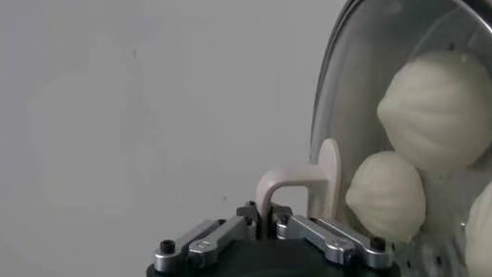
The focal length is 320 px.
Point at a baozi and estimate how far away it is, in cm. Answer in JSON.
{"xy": [437, 106], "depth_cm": 17.6}
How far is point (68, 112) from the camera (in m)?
0.492
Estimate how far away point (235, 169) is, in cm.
49.9
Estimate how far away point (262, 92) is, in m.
0.488
